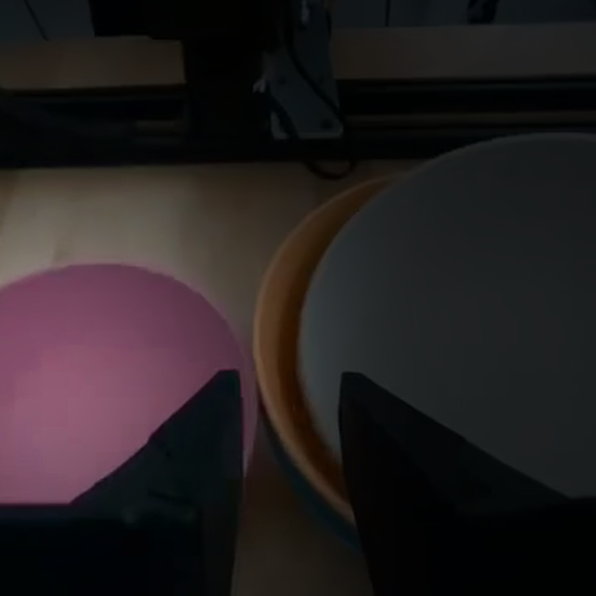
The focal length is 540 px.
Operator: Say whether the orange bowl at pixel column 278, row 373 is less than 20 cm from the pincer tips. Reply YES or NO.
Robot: YES
